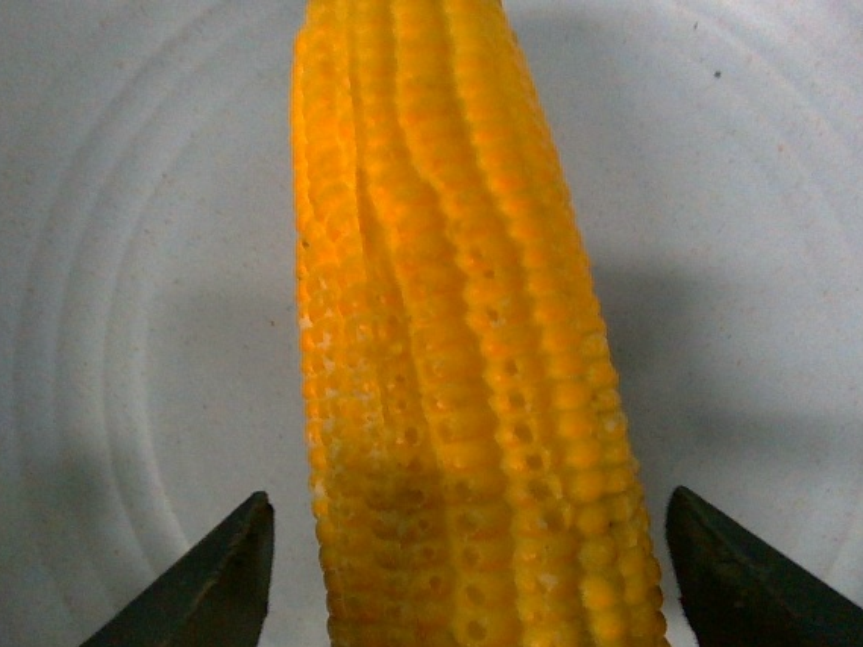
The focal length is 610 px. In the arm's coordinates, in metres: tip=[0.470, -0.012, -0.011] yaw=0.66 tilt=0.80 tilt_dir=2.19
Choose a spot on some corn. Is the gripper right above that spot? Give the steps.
Corn: pixel (492, 571)
Spot straight below the gripper: (467, 506)
Error right in the picture: about 0.000 m
Error up in the picture: about -0.010 m
Picture right, in the arm's axes = (cos(yaw), sin(yaw)) = (cos(0.66), sin(0.66)) = (0.790, 0.613)
Picture up, in the arm's axes = (-sin(yaw), cos(yaw)) = (-0.613, 0.790)
Move = error right * picture right + error up * picture up = 0.000 * (0.790, 0.613) + (-0.010) * (-0.613, 0.790) = (0.006, -0.008) m
Goal = tip + move = (0.470, -0.012) + (0.006, -0.008) = (0.476, -0.020) m
Length of the move = sqrt(0.006^2 + (-0.008)^2) = 0.010 m
Lined up (within 0.02 m)? 0.010 < 0.02, so yes
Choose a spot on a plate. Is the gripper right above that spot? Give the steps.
Plate: pixel (119, 402)
Spot straight below the gripper: (467, 506)
Error right in the picture: about -0.070 m
Error up in the picture: about 0.021 m
Picture right, in the arm's axes = (cos(yaw), sin(yaw)) = (cos(0.66), sin(0.66)) = (0.790, 0.613)
Picture up, in the arm's axes = (-sin(yaw), cos(yaw)) = (-0.613, 0.790)
Move = error right * picture right + error up * picture up = -0.070 * (0.790, 0.613) + 0.021 * (-0.613, 0.790) = (-0.068, -0.026) m
Goal = tip + move = (0.470, -0.012) + (-0.068, -0.026) = (0.402, -0.038) m
Length of the move = sqrt((-0.068)^2 + (-0.026)^2) = 0.073 m
Lined up (within 0.02 m)? 0.073 >= 0.02, so no
